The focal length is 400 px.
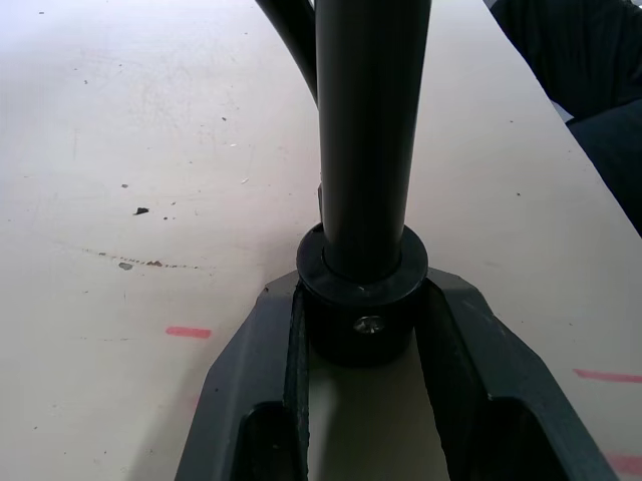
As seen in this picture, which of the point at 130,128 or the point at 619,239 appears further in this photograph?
the point at 130,128

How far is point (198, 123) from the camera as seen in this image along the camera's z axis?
0.533ft

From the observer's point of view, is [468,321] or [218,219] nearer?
[468,321]

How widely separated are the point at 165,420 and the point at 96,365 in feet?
0.076

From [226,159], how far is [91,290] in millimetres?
65

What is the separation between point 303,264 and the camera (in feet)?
0.270

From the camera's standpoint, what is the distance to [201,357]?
97 mm

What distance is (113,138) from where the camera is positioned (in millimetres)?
155

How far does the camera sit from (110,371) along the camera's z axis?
0.093 m

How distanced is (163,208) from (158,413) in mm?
66

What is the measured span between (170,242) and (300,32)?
76mm

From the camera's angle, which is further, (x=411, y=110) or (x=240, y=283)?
(x=240, y=283)

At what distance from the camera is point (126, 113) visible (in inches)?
6.58

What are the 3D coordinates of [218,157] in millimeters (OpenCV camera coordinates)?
(-39, -31, 148)

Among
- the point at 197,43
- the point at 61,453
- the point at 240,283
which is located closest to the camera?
the point at 61,453

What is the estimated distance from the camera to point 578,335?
10.2 centimetres

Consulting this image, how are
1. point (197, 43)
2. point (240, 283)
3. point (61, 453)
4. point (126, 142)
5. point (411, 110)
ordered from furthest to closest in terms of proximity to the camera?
point (197, 43) > point (126, 142) > point (240, 283) > point (61, 453) > point (411, 110)

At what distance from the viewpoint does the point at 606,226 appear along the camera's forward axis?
12.9 cm

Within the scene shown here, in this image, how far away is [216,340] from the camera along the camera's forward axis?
100 mm

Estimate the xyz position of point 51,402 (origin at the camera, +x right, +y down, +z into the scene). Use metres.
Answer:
(-0.061, 0.036, 0.088)

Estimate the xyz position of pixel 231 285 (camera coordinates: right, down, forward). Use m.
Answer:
(-0.025, 0.012, 0.110)

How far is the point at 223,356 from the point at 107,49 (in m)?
0.203
